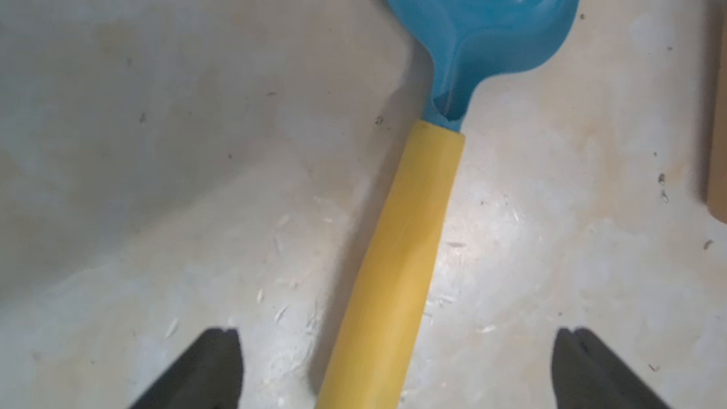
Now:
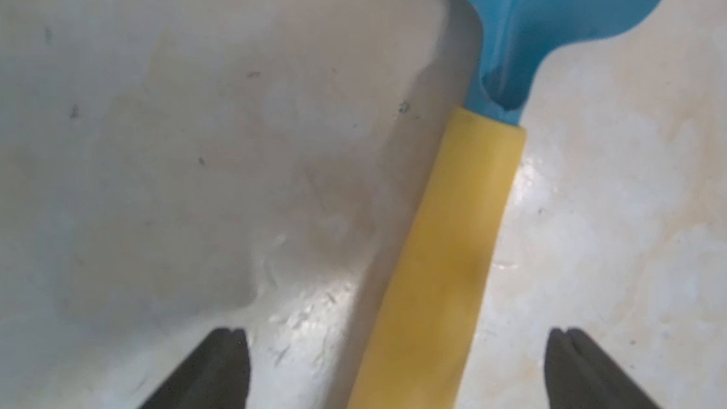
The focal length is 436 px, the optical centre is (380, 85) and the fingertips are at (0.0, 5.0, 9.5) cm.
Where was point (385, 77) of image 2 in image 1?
[366, 98]
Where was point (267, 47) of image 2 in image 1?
[282, 74]
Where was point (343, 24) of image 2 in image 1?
[336, 59]
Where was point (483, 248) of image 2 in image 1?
[434, 227]
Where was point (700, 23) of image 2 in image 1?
[596, 64]
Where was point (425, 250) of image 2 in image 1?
[391, 230]
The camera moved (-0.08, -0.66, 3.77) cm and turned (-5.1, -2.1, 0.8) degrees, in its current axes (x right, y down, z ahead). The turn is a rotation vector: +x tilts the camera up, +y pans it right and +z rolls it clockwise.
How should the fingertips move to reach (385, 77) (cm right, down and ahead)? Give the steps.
In image 1: (366, 98)
Lens distortion: small
Corrected for the turn = (366, 98) rotated by (5.1, 2.1, -0.8) degrees = (382, 59)
Parallax in y = 59 - 77 = -18 px
Pixels from centre = 59 - 85 = -26 px
Depth = (focal length × move down - pixels from centre × move ahead) / parallax = (436 × (-0.66) - (-26) × 3.77) / (-18) = (-287.76 - (-98.02)) / (-18) = -189.74 / (-18) = 10.5 cm
Right of the camera = (x - centre x) × depth / focal length = (385 - 380) × 10.5 / 436 = 0.1 cm
Down from the camera = (y - centre y) × depth / focal length = (77 - 85) × 10.5 / 436 = -0.2 cm
From the fingertips = (right, down, depth) - fingertips = (0.1, -0.2, 10.5) - (0.0, 5.0, 9.5) = (0.1, -5.2, 1.0) cm
Between the fingers? no
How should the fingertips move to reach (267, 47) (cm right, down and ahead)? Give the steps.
In image 1: (282, 74)
Lens distortion: small
Corrected for the turn = (282, 74) rotated by (5.1, 2.1, -0.8) degrees = (298, 36)
Parallax in x = 298 - 267 = 31 px
Pixels from centre = 298 - 380 = -82 px
Depth = (focal length × move right - pixels from centre × move ahead) / parallax = (436 × (-0.08) - (-82) × 3.77) / 31 = (-34.88 - (-309.14)) / 31 = 274.26 / 31 = 8.8 cm
Right of the camera = (x - centre x) × depth / focal length = (267 - 380) × 8.8 / 436 = -2.3 cm
Down from the camera = (y - centre y) × depth / focal length = (47 - 85) × 8.8 / 436 = -0.8 cm
From the fingertips = (right, down, depth) - fingertips = (-2.3, -0.8, 8.8) - (0.0, 5.0, 9.5) = (-2.3, -5.8, -0.7) cm
Between the fingers? no
